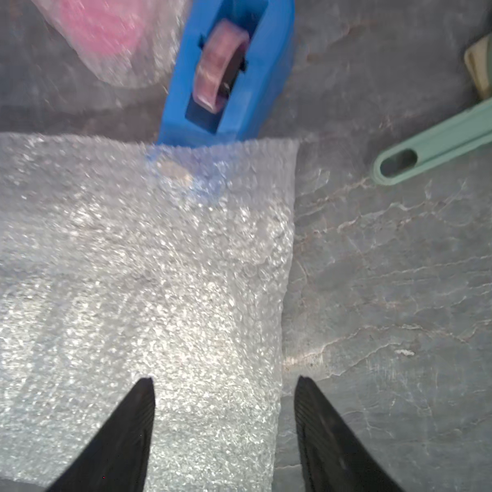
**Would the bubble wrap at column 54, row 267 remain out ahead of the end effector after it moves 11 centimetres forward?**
Yes

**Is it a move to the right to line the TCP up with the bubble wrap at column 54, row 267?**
No

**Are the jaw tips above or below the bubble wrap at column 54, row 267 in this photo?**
Below

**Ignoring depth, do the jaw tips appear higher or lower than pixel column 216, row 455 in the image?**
Higher

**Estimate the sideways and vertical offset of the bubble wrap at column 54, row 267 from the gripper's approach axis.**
14.5 centimetres to the left, 3.7 centimetres down

